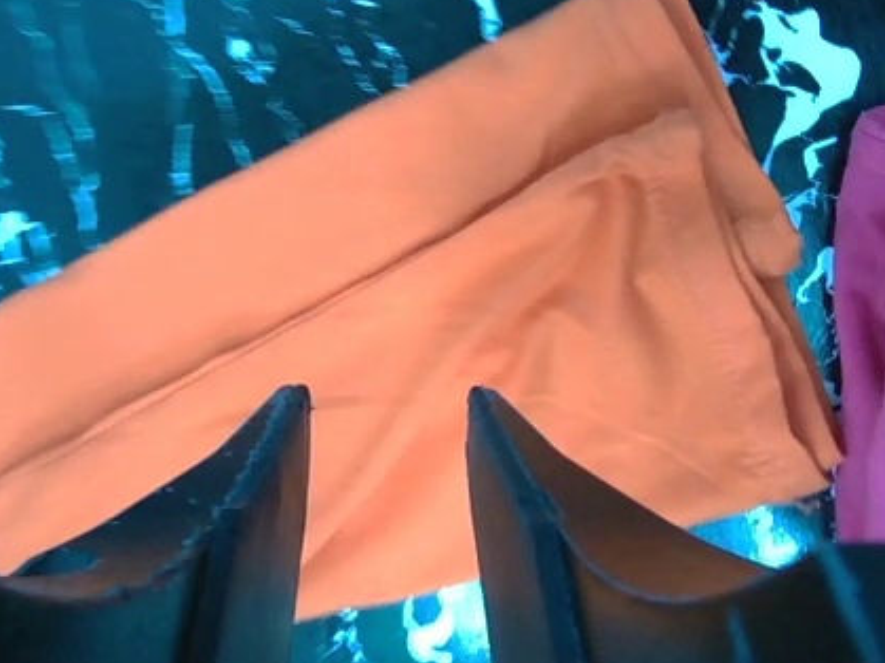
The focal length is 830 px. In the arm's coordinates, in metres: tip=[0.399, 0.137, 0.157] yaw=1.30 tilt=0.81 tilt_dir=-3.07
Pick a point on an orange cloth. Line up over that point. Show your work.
Orange cloth: at (545, 224)
Where the gripper would land: (527, 304)
Gap right in the picture ≈ 0.007 m
Gap up in the picture ≈ 0.028 m
Picture right, in the arm's axes = (cos(yaw), sin(yaw)) = (cos(1.30), sin(1.30)) = (0.267, 0.964)
Picture up, in the arm's axes = (-sin(yaw), cos(yaw)) = (-0.964, 0.267)
Move = gap right × picture right + gap up × picture up = 0.007 × (0.267, 0.964) + 0.028 × (-0.964, 0.267) = (-0.025, 0.014) m
Target = tip + move = (0.399, 0.137) + (-0.025, 0.014) = (0.374, 0.151) m
Length of the move = √((-0.025)² + 0.014²) = 0.029 m
Lined up already (within 0.02 m)? 0.029 ≥ 0.02, so no
